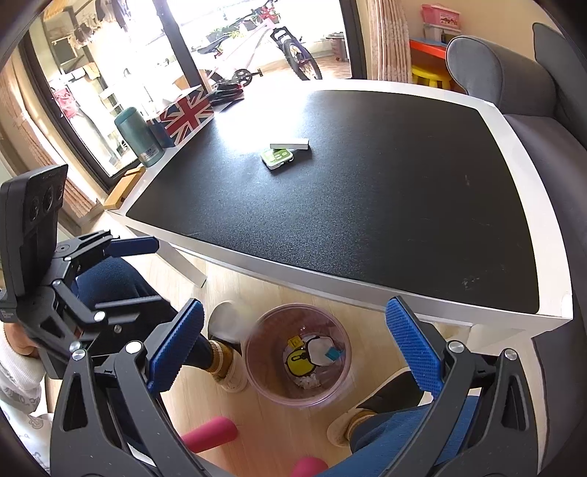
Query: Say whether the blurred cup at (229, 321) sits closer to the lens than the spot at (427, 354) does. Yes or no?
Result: No.
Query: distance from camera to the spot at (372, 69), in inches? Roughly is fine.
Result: About 43 in.
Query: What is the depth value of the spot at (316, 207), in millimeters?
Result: About 247 mm.
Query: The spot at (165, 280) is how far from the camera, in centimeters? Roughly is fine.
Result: About 82 cm.
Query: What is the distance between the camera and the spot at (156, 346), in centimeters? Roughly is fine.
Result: About 7 cm.
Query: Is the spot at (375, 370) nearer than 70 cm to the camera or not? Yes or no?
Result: Yes.
